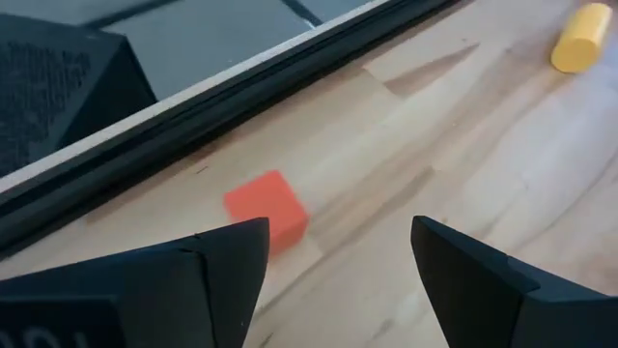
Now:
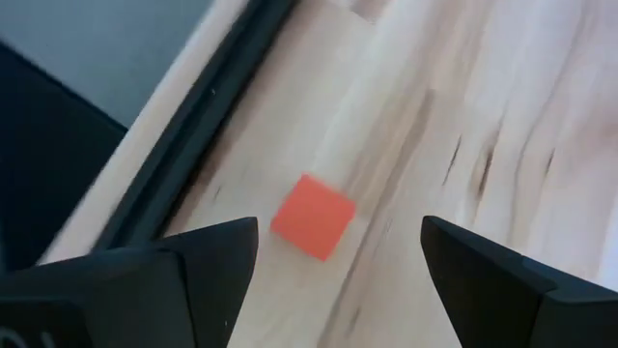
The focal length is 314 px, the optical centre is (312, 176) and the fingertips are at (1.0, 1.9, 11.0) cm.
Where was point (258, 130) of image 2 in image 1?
[264, 136]
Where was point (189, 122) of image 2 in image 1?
[212, 98]
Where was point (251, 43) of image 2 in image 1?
[292, 69]
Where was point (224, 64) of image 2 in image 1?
[262, 73]
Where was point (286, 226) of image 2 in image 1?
[236, 203]
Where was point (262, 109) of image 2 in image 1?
[279, 123]
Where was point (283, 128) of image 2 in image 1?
[287, 143]
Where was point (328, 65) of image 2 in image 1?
[348, 114]
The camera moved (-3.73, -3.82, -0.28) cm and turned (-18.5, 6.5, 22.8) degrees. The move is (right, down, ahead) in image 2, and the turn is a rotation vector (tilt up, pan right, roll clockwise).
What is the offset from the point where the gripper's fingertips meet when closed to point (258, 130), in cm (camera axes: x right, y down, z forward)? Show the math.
Same point in image 1: (264, 136)
Lens distortion: small
With the camera's turn undone = (264, 136) rotated by (18.5, -6.5, -22.8) degrees = (186, 58)
Parallax in x = 186 − 258 = -72 px
Pixels from centre = 186 − 312 = -126 px
Depth = (focal length × move right − pixels from centre × move ahead) / parallax = (314 × (-3.73) − (-126) × (-0.28)) / (-72) = (-1171.22 − 35.28) / (-72) = -1206.5 / (-72) = 16.8 cm
Right of the camera = (x − centre x) × depth / focal length = (258 − 312) × 16.8 / 314 = -2.9 cm
Down from the camera = (y − centre y) × depth / focal length = (130 − 176) × 16.8 / 314 = -2.5 cm
From the fingertips = (right, down, depth) − fingertips = (-2.9, -2.5, 16.8) − (1.0, 1.9, 11.0) = (-3.9, -4.4, 5.8) cm
Between the fingers? no
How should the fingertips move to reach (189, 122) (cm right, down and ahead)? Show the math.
Same point in image 1: (212, 98)
Lens distortion: small
With the camera's turn undone = (212, 98) rotated by (18.5, -6.5, -22.8) degrees = (107, 36)
Parallax in y = 36 − 122 = -86 px
Pixels from centre = 36 − 176 = -140 px
Depth = (focal length × move down − pixels from centre × move ahead) / parallax = (314 × (-3.82) − (-140) × (-0.28)) / (-86) = (-1199.48 − 39.2) / (-86) = -1238.68 / (-86) = 14.4 cm
Right of the camera = (x − centre x) × depth / focal length = (189 − 312) × 14.4 / 314 = -5.6 cm
Down from the camera = (y − centre y) × depth / focal length = (122 − 176) × 14.4 / 314 = -2.5 cm
From the fingertips = (right, down, depth) − fingertips = (-5.6, -2.5, 14.4) − (1.0, 1.9, 11.0) = (-6.6, -4.4, 3.4) cm
Between the fingers? no
